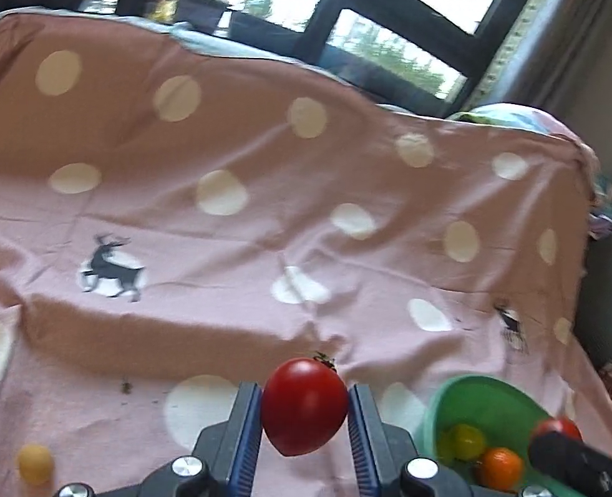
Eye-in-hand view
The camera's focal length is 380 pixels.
How far back from the lens is the red tomato at (304, 406)? Roughly is fine. Write numbers in words.
Answer: One hundred two millimetres
Give me the range from the camera to the pink spotted cloth at (197, 241). Roughly is fine. Write numbers in words.
Answer: Four hundred twenty millimetres
does the camera sit more than 570 millimetres from the surface at (392, 10)
Answer yes or no.
Answer: Yes
the camera and the surface at (490, 389) more than 200 millimetres apart? Answer yes or no.
Answer: Yes
Is the surface at (410, 424) at a shallower depth than the surface at (285, 224)? Answer yes or no.
Answer: Yes
Please estimate how far the surface at (392, 10) lies from the pink spotted cloth at (197, 241). Roughly is fine. Write numbers in words.
Answer: One thousand one hundred twenty millimetres
If I drew a straight line from the surface at (285, 224) to the red tomato at (304, 406), how long would it be? Roughly is fine. Write numbers in words.
Answer: Four hundred two millimetres
